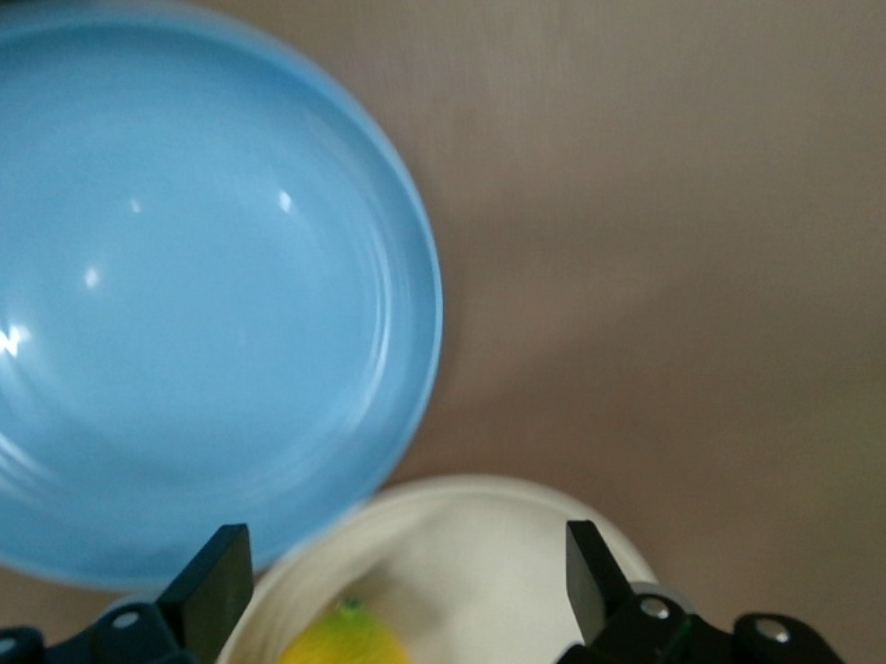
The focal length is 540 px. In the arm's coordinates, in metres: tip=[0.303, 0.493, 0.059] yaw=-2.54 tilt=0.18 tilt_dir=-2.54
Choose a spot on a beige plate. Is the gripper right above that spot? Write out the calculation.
Beige plate: at (514, 552)
Going straight down, the gripper lands at: (396, 473)
Error right in the image ~ 0.052 m
Error up in the image ~ -0.045 m
Image right, in the arm's axes = (cos(yaw), sin(yaw)) = (cos(-2.54), sin(-2.54)) = (-0.824, -0.566)
Image up, in the arm's axes = (-sin(yaw), cos(yaw)) = (0.566, -0.824)
Move = error right * image right + error up * image up = 0.052 * (-0.824, -0.566) + (-0.045) * (0.566, -0.824) = (-0.068, 0.008) m
Target = tip + move = (0.303, 0.493) + (-0.068, 0.008) = (0.235, 0.501) m
Length of the move = sqrt((-0.068)**2 + 0.008**2) = 0.068 m
Lined up (within 0.02 m)? 0.068 >= 0.02, so no
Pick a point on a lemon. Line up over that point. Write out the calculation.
Lemon: at (339, 638)
Going straight down, the gripper lands at: (396, 473)
Error right in the image ~ -0.025 m
Error up in the image ~ -0.059 m
Image right, in the arm's axes = (cos(yaw), sin(yaw)) = (cos(-2.54), sin(-2.54)) = (-0.824, -0.566)
Image up, in the arm's axes = (-sin(yaw), cos(yaw)) = (0.566, -0.824)
Move = error right * image right + error up * image up = -0.025 * (-0.824, -0.566) + (-0.059) * (0.566, -0.824) = (-0.013, 0.063) m
Target = tip + move = (0.303, 0.493) + (-0.013, 0.063) = (0.290, 0.556) m
Length of the move = sqrt((-0.013)**2 + 0.063**2) = 0.064 m
Lined up to begin with (within 0.02 m)? 0.064 >= 0.02, so no
